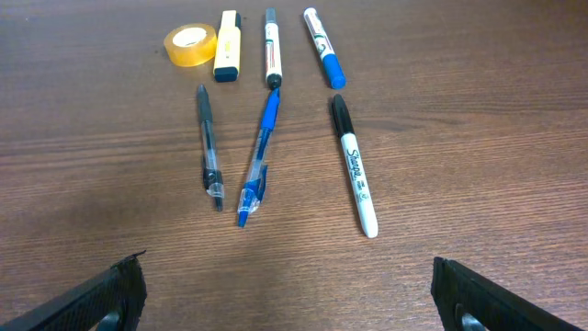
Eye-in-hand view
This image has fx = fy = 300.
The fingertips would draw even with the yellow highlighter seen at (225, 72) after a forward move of 23.8 cm.
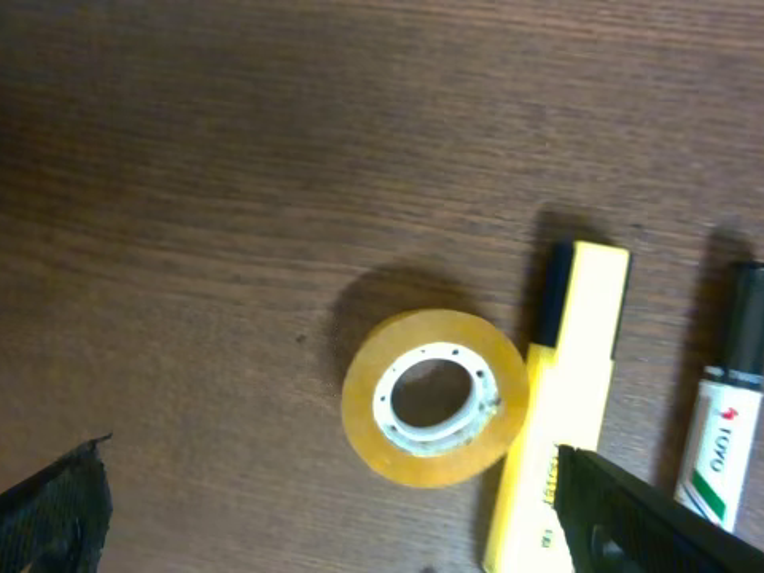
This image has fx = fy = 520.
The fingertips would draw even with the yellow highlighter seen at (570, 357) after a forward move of 6.2 cm.
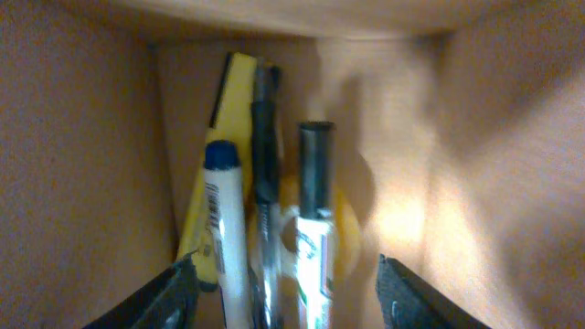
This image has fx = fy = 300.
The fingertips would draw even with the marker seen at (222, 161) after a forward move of 4.0 cm.
